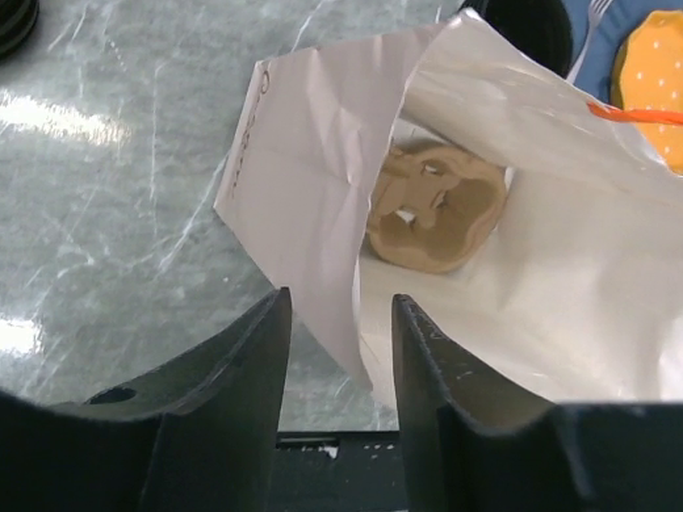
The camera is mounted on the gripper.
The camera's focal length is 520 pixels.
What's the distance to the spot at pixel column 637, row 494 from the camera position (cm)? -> 3.0 centimeters
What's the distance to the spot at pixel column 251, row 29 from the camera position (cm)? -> 39.1 centimeters
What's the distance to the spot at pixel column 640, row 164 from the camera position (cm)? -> 22.9 centimeters
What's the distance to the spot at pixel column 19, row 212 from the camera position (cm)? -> 33.7 centimeters
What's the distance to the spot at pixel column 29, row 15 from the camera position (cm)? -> 30.5 centimeters
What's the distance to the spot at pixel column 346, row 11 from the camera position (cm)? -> 42.4 centimeters
